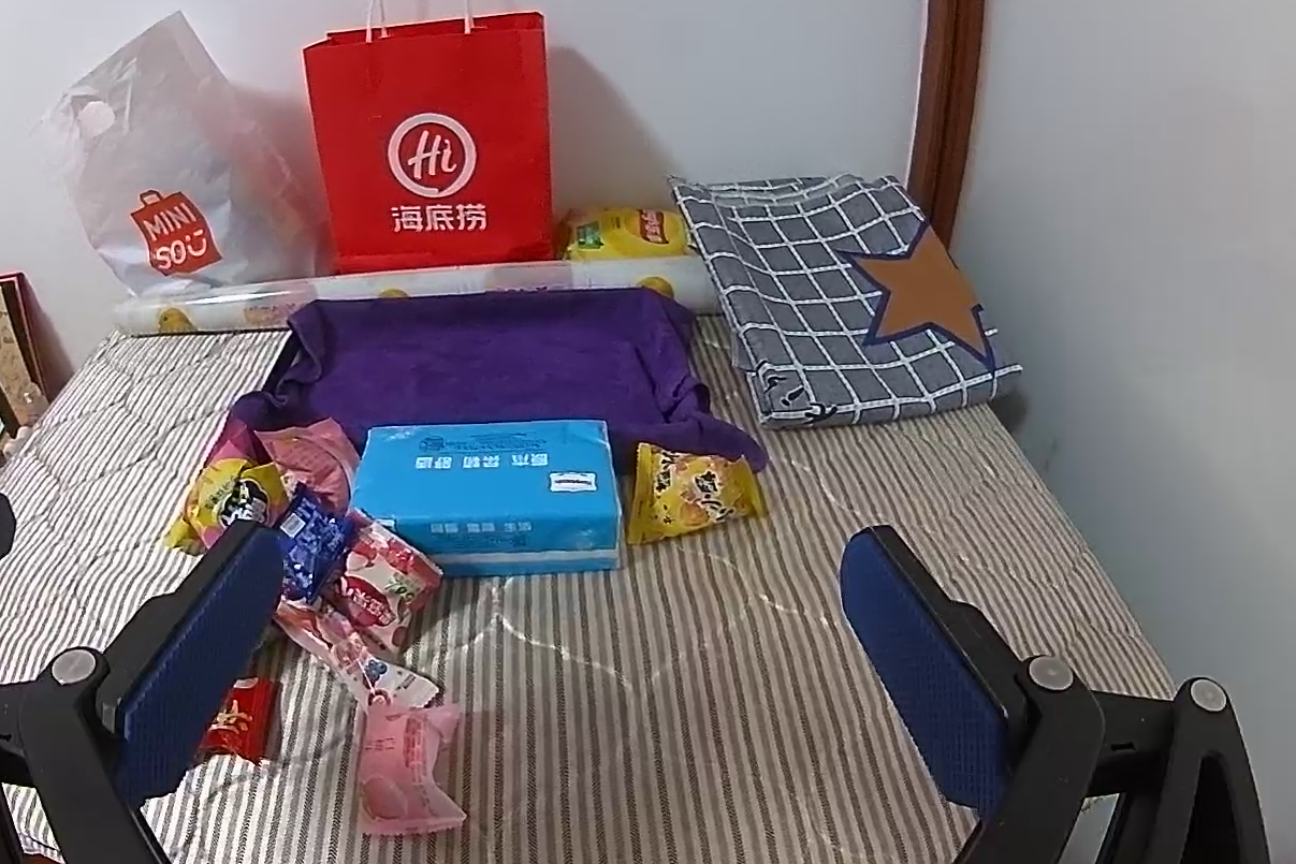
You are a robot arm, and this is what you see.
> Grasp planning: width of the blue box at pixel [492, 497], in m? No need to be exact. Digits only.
0.09
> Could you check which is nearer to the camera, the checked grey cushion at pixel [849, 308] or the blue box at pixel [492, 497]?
blue box
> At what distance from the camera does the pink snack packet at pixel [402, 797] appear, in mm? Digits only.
245
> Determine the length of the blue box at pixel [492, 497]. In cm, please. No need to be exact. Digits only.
15
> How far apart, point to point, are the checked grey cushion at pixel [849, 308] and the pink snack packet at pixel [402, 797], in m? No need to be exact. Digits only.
0.53
